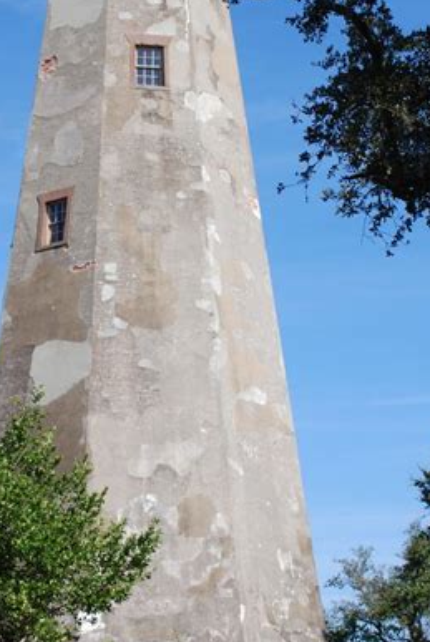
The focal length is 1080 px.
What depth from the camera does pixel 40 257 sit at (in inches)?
910

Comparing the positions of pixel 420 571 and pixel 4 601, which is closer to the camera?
pixel 4 601

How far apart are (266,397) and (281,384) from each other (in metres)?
0.77

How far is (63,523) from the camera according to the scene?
602 inches

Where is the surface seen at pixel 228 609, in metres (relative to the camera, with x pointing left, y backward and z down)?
(-0.22, -19.98, 5.20)

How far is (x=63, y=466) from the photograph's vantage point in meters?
20.5

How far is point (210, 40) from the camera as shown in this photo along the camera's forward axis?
2534 cm

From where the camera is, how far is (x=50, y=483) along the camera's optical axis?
16515 millimetres

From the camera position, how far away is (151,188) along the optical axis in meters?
23.0

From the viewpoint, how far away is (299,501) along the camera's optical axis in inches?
917

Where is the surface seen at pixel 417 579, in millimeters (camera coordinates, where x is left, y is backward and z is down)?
(-5313, -29442, 6793)

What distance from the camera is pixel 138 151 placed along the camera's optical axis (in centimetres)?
2328

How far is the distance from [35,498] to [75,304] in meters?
7.60

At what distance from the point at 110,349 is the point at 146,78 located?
669 cm

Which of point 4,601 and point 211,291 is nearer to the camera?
point 4,601

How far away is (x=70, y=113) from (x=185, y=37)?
325cm

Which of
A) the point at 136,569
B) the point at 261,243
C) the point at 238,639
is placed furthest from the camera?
the point at 261,243

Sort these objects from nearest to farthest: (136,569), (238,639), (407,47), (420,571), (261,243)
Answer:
1. (407,47)
2. (136,569)
3. (238,639)
4. (261,243)
5. (420,571)

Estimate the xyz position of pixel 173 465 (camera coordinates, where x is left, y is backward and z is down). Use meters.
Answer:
(0.80, -20.87, 2.75)

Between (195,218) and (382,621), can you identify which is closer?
(195,218)

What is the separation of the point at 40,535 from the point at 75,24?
14350 mm

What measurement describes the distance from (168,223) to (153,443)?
4.82 metres

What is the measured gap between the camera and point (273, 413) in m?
23.3
